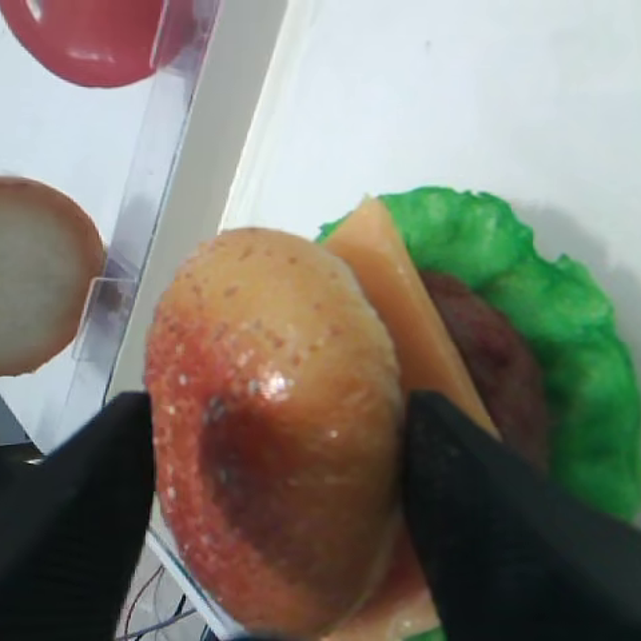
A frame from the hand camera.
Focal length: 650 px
Operator: Fingertips to the meat patty: how far in cm? A rough figure will do.
Robot: About 5 cm straight-line.
